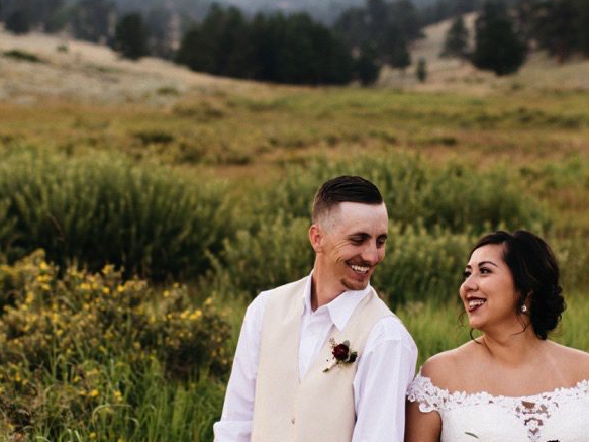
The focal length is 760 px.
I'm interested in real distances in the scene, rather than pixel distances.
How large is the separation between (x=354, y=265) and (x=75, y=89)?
55.9 m

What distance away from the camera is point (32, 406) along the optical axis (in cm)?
460

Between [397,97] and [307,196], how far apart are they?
50.7 meters

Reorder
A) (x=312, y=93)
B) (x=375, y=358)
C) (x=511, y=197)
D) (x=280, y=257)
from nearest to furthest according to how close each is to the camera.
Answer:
(x=375, y=358), (x=280, y=257), (x=511, y=197), (x=312, y=93)

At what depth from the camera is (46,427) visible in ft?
14.5

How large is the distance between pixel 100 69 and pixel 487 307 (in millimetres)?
73353

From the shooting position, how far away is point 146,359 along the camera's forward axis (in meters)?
5.40

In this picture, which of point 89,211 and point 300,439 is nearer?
point 300,439

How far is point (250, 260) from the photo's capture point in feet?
27.4

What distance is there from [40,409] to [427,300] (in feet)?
13.1

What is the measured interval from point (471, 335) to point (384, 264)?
2006 mm

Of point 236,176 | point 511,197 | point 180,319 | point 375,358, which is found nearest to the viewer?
point 375,358

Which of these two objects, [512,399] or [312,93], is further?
[312,93]

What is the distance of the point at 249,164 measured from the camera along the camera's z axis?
2135cm

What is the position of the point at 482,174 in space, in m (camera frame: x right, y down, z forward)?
(3.19, -0.76, 12.79)

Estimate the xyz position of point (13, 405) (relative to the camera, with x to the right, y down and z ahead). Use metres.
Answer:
(-1.70, 1.14, 4.75)

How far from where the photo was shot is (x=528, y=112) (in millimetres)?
41864

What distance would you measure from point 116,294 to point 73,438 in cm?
224

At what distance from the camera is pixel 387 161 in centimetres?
1224

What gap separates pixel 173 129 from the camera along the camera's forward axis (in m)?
30.4

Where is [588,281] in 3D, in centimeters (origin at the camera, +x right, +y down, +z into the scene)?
(336, 69, 840)

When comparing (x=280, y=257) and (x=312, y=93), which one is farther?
(x=312, y=93)

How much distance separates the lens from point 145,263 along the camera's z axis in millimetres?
9266
